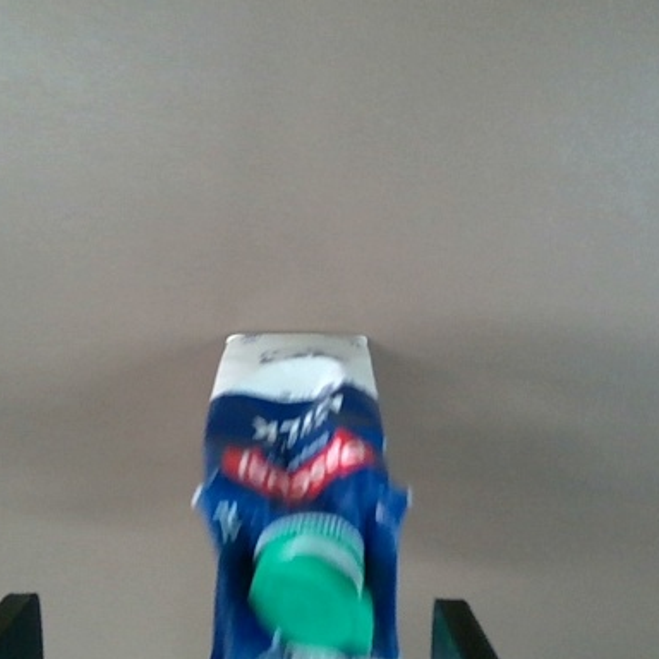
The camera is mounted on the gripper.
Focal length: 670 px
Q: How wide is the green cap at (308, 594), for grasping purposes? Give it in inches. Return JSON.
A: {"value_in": 1.1}
